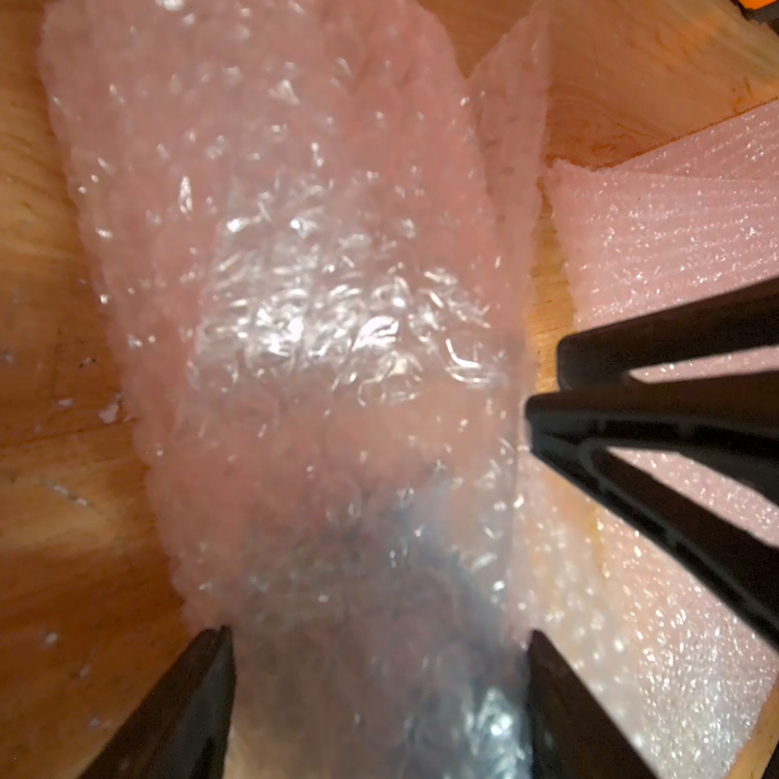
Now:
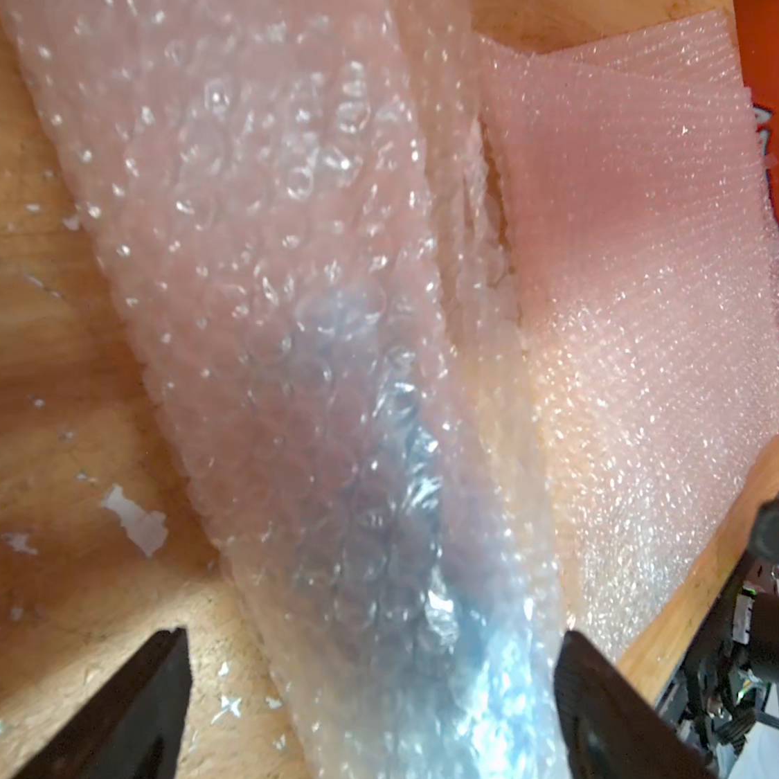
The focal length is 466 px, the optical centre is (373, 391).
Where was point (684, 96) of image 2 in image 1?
[751, 194]
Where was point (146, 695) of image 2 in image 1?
on the gripper
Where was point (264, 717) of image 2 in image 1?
out of view
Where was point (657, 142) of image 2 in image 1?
[725, 246]
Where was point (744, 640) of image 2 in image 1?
out of view
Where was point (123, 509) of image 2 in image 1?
hidden
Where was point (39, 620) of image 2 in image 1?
out of view
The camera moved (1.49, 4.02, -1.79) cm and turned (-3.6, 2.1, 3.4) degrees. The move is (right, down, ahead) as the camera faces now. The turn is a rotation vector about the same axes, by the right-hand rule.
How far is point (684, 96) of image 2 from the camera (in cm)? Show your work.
Match in image 1: (751, 194)
Lens distortion: small, but non-square pixels can throw off triangulation
Depth ≈ 34.7 cm
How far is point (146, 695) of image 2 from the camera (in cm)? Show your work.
Match in image 1: it moves with the camera, so can't triangulate
Depth ≈ 7.9 cm
